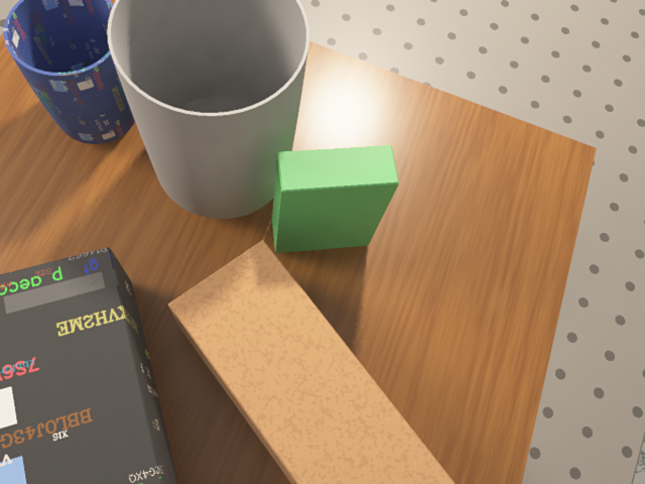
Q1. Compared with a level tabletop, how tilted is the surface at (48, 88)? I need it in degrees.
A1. 89 deg

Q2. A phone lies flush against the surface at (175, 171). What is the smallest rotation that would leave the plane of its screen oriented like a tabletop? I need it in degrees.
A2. 88 deg

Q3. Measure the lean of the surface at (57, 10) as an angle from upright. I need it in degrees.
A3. 1 deg

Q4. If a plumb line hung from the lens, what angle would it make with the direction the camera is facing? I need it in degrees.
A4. 22 deg

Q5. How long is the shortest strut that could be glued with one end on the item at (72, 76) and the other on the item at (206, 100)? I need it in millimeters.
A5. 14 millimeters

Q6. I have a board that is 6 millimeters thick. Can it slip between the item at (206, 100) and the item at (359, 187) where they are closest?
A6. yes

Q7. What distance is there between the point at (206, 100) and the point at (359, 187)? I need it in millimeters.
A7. 166 millimeters

